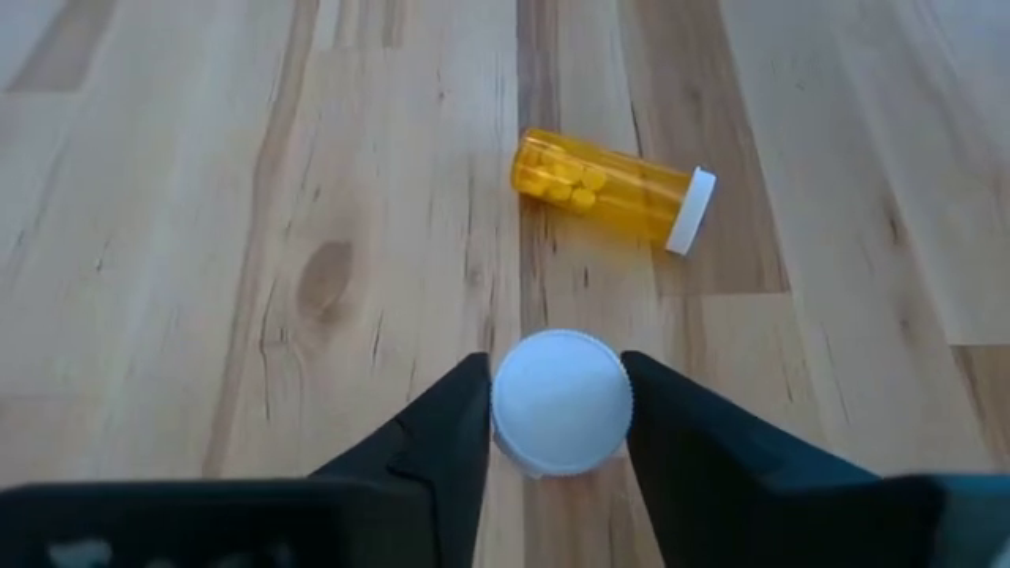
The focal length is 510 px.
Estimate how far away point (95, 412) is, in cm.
15.6
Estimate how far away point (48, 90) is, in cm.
21.0
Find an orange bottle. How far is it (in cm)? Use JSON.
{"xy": [608, 188], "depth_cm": 16.7}
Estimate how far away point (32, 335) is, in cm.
16.7
